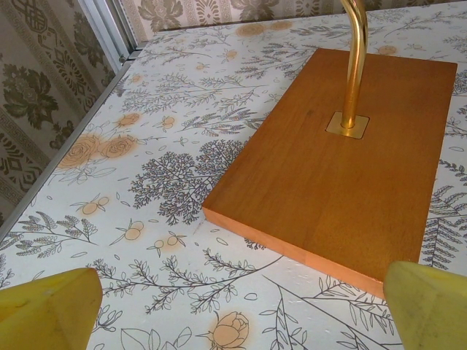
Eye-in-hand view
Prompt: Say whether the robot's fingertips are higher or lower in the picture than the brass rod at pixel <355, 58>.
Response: Lower

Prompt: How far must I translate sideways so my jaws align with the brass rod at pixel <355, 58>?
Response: Right 0.069 metres

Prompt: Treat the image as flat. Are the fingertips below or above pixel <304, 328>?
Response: Above

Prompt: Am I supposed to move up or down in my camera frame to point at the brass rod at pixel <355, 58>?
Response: Up

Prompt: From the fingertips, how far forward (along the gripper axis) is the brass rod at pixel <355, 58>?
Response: About 0.113 metres

